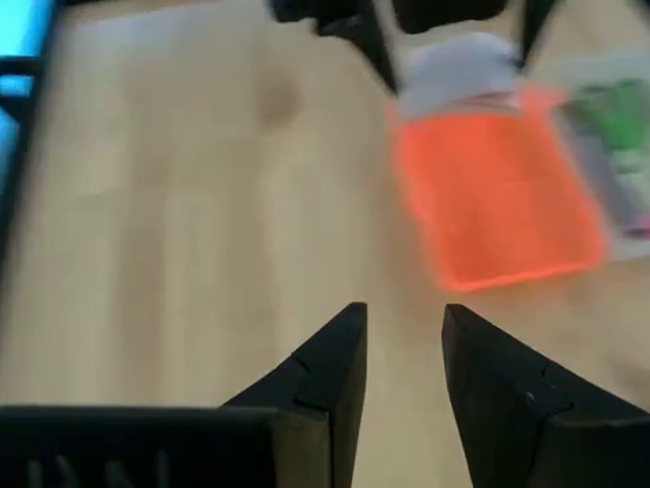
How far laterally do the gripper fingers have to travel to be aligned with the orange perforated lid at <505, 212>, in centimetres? 11.3 centimetres right
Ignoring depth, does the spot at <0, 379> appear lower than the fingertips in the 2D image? yes
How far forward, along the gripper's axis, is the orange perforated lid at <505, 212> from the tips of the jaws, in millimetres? 284 millimetres
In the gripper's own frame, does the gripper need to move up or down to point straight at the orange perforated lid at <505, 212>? down
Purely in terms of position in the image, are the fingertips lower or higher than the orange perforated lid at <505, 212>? lower
